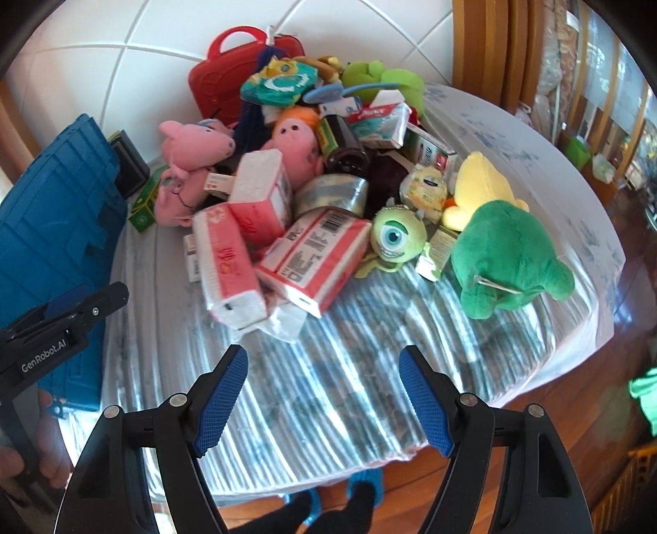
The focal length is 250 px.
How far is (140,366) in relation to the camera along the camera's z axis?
282mm

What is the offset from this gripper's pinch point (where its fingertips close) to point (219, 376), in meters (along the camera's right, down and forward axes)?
(-0.041, 0.000, -0.043)

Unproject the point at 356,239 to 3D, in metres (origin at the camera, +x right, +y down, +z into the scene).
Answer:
(0.033, -0.043, 0.269)

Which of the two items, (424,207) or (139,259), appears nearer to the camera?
(424,207)

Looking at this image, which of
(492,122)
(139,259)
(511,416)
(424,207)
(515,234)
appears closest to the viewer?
(511,416)

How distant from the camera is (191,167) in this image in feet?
1.024

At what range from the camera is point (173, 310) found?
0.326m

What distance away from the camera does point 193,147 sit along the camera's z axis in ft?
0.970

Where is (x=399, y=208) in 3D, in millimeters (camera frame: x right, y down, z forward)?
(86, -82, 274)

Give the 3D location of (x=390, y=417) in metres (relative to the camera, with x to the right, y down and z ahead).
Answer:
(0.065, 0.137, 0.221)

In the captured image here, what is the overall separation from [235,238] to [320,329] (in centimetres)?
13.4

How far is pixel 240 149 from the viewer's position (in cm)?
36.9

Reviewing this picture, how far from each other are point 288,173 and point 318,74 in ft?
0.864

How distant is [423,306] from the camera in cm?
27.3

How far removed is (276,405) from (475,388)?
0.214 m

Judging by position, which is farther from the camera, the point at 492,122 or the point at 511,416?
the point at 492,122

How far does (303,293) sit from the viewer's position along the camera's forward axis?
0.247m

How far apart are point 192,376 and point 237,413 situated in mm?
79

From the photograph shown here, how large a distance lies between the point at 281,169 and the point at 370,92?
0.920 feet

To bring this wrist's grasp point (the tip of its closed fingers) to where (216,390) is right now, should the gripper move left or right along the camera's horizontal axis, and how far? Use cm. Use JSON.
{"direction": "left", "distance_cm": 4.0}

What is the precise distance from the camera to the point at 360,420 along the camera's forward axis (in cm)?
22.5

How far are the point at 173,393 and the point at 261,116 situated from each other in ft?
1.527

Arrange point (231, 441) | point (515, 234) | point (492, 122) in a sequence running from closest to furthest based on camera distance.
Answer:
point (515, 234), point (231, 441), point (492, 122)

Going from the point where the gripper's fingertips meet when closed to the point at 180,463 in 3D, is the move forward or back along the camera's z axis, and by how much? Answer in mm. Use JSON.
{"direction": "back", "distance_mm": 82}

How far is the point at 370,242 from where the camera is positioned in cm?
29.6

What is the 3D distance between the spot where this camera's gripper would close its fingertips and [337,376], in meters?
0.139

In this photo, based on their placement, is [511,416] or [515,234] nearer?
[511,416]
